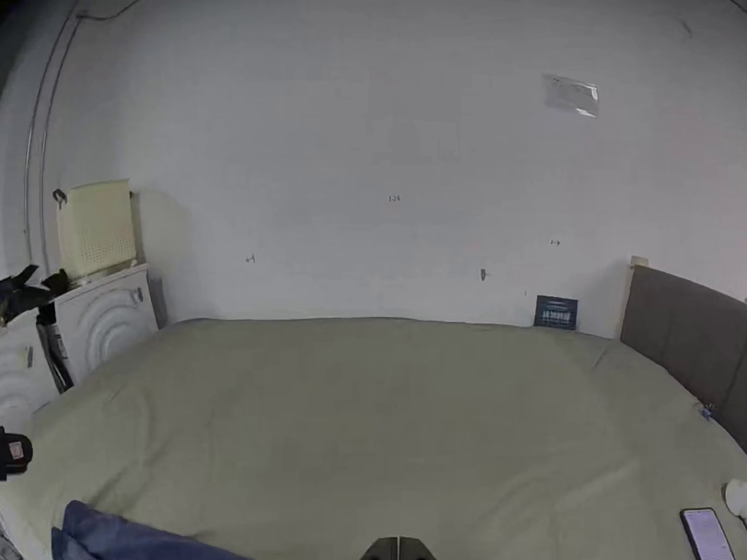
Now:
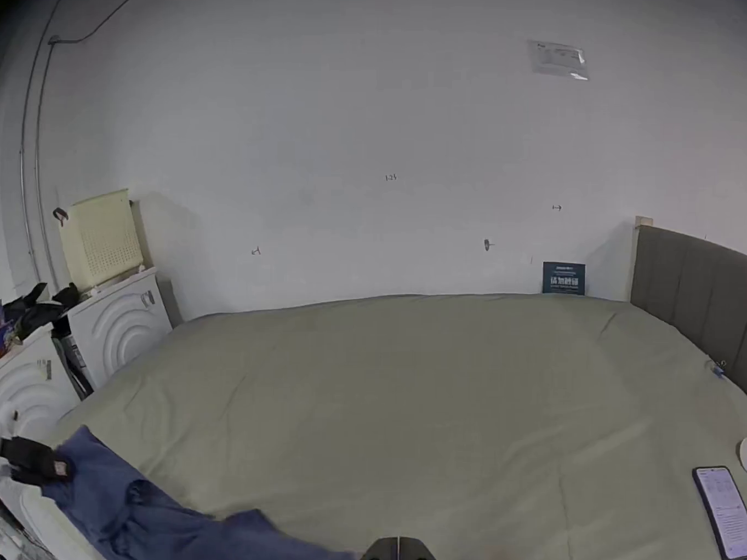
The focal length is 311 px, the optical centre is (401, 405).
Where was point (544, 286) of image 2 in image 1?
[536, 319]
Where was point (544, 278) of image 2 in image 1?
[537, 311]
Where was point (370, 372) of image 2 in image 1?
[361, 395]
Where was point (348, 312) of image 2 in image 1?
[339, 330]
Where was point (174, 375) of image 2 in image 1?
[156, 378]
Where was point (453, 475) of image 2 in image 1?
[445, 510]
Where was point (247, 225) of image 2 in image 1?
[245, 231]
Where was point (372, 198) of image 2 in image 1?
[374, 217]
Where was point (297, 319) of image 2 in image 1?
[287, 332]
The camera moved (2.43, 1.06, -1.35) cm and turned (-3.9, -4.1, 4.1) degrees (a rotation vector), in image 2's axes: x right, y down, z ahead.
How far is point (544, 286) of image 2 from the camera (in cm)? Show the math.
Match in image 1: (536, 319)
Lens distortion: too large to triangulate
Depth by eye ≈ 108.6 cm
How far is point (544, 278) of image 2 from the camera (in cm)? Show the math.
Match in image 1: (537, 311)
Lens distortion: too large to triangulate
Depth by eye ≈ 107.0 cm
